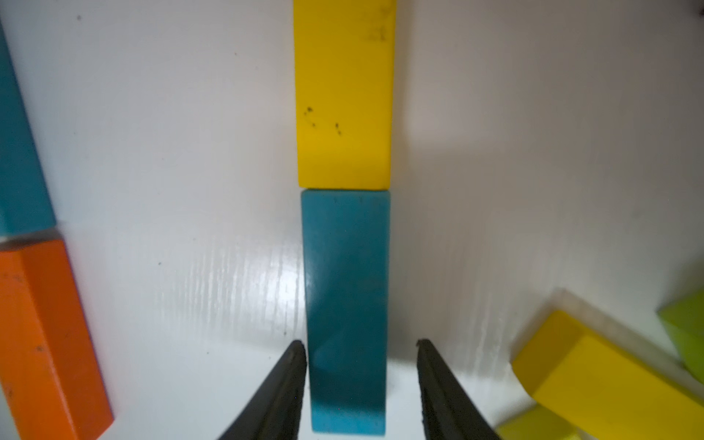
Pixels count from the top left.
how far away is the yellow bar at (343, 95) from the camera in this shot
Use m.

In this image, the depth of the yellow bar at (343, 95) is roughly 0.077 metres.

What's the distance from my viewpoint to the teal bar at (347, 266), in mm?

The camera is separated from the teal bar at (347, 266) by 84 millimetres.

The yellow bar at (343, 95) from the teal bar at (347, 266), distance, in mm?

Going straight from the yellow bar at (343, 95) to the teal bar at (347, 266) covers 52 millimetres.

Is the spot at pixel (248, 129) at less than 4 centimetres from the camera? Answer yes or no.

no

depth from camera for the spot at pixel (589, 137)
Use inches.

In this image, the depth of the spot at pixel (589, 137) is roughly 3.4 inches.

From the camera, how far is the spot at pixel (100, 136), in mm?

The distance from the camera to the spot at pixel (100, 136) is 91 millimetres.

